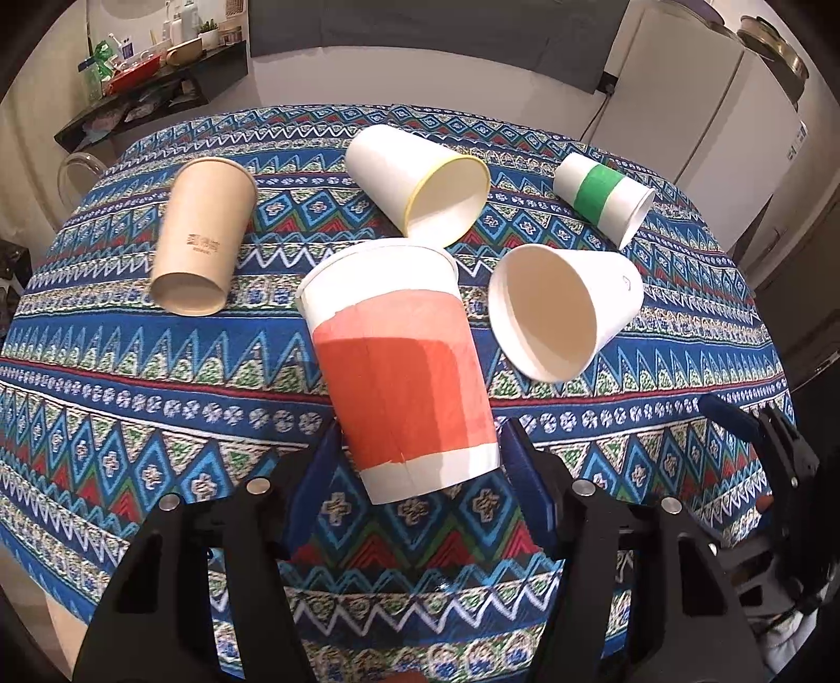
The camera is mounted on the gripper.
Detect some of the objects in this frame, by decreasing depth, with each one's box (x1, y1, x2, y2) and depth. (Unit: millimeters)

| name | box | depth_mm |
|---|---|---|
| white cup with green band | [553, 152, 655, 249] | 230 |
| plain white paper cup | [345, 125, 490, 247] | 195 |
| plain white paper cup | [488, 245, 644, 383] | 164 |
| brown paper cup | [150, 157, 257, 316] | 150 |

